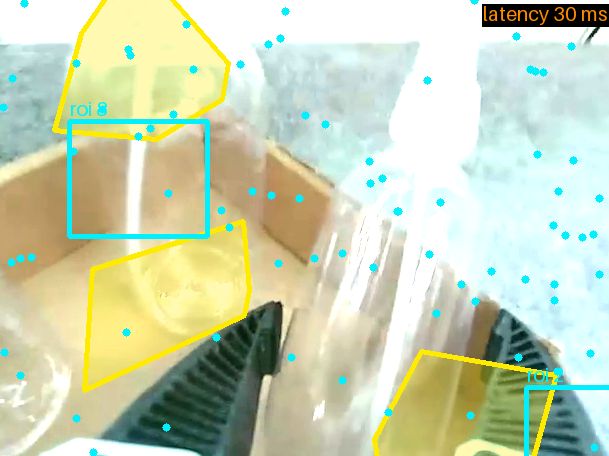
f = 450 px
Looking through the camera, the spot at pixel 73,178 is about 15 cm away.
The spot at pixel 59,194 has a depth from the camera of 15 cm.
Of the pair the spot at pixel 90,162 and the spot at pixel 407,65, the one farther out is the spot at pixel 407,65.
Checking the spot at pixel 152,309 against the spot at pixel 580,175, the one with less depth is the spot at pixel 152,309.
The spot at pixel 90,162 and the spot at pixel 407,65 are 20 cm apart.
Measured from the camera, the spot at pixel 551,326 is 17 cm away.
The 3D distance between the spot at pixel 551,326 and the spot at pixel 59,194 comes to 18 cm.
